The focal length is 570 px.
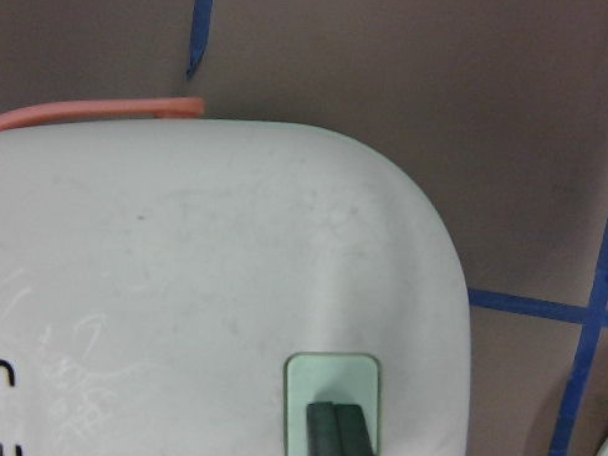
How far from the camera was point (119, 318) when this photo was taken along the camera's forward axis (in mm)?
152

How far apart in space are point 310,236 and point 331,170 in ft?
0.059

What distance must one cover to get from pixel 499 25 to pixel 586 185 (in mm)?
99

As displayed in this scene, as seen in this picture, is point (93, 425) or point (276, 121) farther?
point (276, 121)

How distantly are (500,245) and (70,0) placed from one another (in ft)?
0.928

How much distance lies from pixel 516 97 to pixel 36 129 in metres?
0.244

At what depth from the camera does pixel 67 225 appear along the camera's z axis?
0.152 meters

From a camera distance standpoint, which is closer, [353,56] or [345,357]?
[345,357]

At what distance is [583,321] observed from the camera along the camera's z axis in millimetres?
327

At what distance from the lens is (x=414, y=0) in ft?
1.013

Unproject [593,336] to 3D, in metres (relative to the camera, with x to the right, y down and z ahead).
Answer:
(0.165, 0.061, 0.328)

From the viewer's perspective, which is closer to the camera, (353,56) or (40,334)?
(40,334)

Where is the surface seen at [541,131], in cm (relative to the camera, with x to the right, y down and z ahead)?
(12.9, -5.3, 31.3)

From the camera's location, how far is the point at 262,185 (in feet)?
0.485

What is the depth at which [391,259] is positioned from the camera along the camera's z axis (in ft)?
0.486

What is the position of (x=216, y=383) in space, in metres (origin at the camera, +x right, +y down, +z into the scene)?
(-0.023, 0.041, 0.153)

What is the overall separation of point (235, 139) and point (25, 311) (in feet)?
0.241

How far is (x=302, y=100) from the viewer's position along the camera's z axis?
1.062 feet

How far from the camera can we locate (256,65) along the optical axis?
0.323m

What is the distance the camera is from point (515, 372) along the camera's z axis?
33.7 cm

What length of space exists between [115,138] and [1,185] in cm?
3.3
